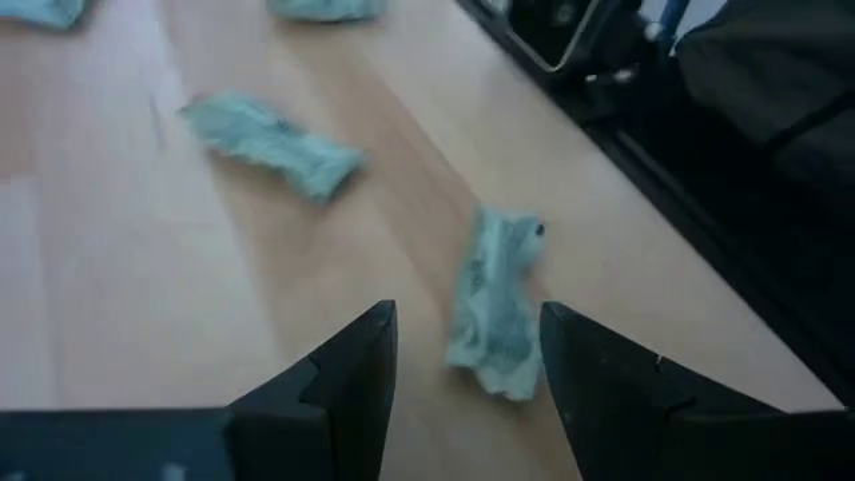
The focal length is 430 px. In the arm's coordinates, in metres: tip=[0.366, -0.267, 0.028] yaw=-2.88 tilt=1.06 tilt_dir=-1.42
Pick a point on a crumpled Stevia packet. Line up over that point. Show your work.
Crumpled Stevia packet: at (494, 302)
Spot straight below the gripper: (460, 341)
Error right in the image ≈ 0.010 m
Error up in the image ≈ 0.011 m
Image right, in the arm's axes = (cos(yaw), sin(yaw)) = (cos(-2.88), sin(-2.88)) = (-0.966, -0.259)
Image up, in the arm's axes = (-sin(yaw), cos(yaw)) = (0.259, -0.966)
Move = error right × image right + error up × image up = 0.010 × (-0.966, -0.259) + 0.011 × (0.259, -0.966) = (-0.007, -0.013) m
New position = tip + move = (0.366, -0.267) + (-0.007, -0.013) = (0.359, -0.280) m
Distance to move = √((-0.007)² + (-0.013)²) = 0.015 m
Lined up before the move (within 0.02 m)? 0.015 < 0.02, so yes
